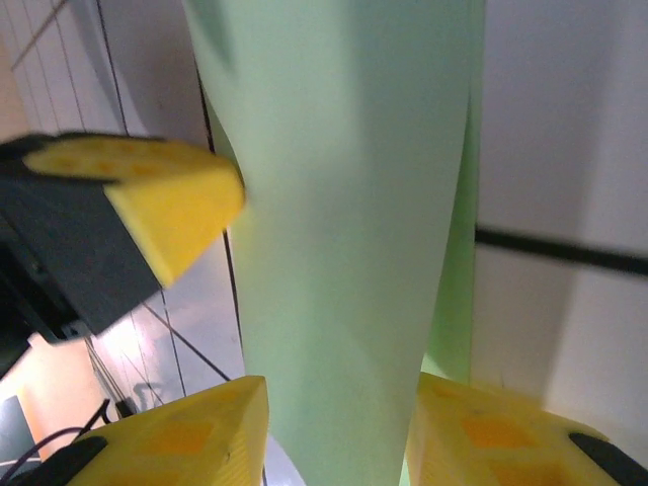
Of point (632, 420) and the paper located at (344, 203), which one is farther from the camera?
the paper located at (344, 203)
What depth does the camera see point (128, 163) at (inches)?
4.9 in
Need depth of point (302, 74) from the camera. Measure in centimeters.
10.1 cm
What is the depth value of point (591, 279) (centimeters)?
6.4 cm
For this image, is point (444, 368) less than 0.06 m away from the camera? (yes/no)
no
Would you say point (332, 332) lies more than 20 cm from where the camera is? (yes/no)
no
